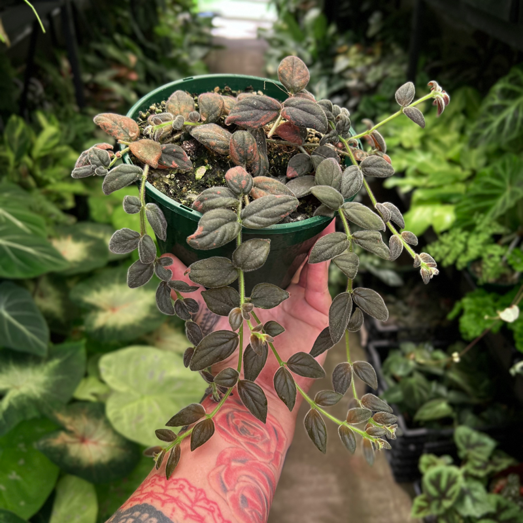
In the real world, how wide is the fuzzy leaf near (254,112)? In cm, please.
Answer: 1.9 centimetres
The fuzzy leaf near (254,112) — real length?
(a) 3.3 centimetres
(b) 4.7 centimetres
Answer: (a)
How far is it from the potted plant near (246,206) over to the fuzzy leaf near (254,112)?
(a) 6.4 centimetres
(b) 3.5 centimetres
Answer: (a)
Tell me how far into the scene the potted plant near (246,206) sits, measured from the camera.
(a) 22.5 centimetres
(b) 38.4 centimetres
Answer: (b)
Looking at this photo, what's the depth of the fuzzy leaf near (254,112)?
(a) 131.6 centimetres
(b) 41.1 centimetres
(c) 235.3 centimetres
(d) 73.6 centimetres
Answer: (b)
